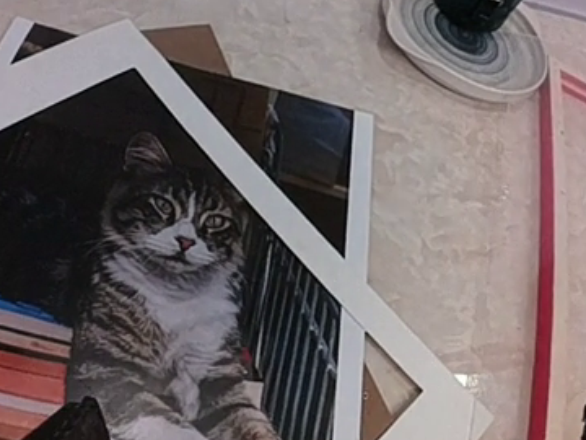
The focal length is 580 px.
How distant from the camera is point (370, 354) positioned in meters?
0.353

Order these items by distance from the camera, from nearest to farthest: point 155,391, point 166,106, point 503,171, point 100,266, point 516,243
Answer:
point 155,391 < point 100,266 < point 166,106 < point 516,243 < point 503,171

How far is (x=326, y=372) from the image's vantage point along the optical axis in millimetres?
339

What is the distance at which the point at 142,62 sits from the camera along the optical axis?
41.5 cm

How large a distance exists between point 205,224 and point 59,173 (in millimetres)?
102

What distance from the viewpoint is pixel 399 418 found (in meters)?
0.336

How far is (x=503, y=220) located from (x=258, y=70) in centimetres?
23.4

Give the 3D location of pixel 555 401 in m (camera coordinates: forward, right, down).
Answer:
(0.355, 0.177, 0.129)

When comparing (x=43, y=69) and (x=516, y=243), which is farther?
(x=516, y=243)

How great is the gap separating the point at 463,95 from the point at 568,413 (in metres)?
0.296

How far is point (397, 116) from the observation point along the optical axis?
18.52 inches

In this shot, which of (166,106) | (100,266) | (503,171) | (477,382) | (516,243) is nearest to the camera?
(100,266)

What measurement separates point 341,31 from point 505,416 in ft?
1.161

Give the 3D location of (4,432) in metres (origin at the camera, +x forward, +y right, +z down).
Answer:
(0.270, -0.155, 0.117)

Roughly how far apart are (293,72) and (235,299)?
0.675 ft

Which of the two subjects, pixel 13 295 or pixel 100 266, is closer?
pixel 13 295

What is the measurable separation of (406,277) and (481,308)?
0.204 ft

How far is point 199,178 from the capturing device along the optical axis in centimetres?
38.3

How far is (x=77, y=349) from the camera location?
30.5 centimetres

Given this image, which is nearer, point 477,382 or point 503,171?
point 477,382

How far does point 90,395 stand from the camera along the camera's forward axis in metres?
0.296

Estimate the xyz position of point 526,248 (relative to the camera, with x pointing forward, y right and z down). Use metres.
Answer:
(0.438, 0.187, 0.026)

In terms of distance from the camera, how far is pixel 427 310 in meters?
0.386
